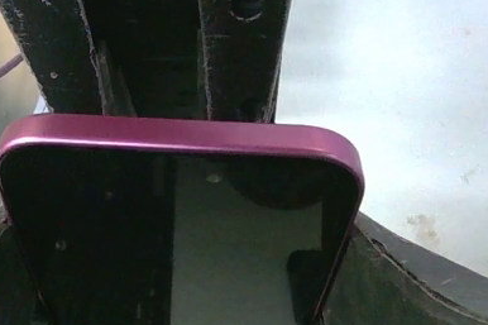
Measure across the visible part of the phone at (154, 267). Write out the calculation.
Physical size ≈ 6.6 cm
Endpoints: (24, 261), (332, 276)
Apparent size = √((332 − 24)² + (276 − 261)²) = 308 px
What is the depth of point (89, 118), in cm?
9.9
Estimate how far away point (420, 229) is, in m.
0.396
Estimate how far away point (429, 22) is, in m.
0.530
